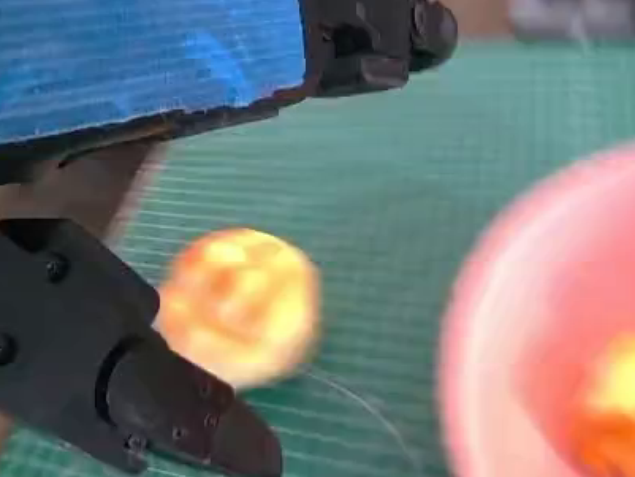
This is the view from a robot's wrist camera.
Would you say the point at (390, 246) or the point at (84, 376) is farther from the camera? Answer in a sentence. The point at (390, 246), it's more distant.
Compute the norm of the vector from the point at (243, 197) to the point at (84, 376). Give it in millimetres. Answer in a sentence. The distance is about 307 millimetres.
Say the depth of the point at (195, 198). Give it in millimetres. Answer in a sentence. It's 394 millimetres away.
Estimate depth: the point at (243, 197). Give it in millimetres. Tell me briefly. 389 millimetres.
